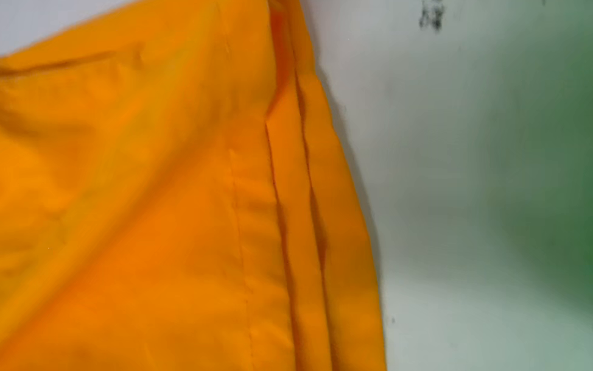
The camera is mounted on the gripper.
distance from camera to point column 484, row 325 (inches): 7.1
distance from camera to point column 96, row 163 (inches): 8.0
distance from camera to point column 469, row 157 (inches): 7.7
distance from camera to point column 512, row 171 (inches): 7.5
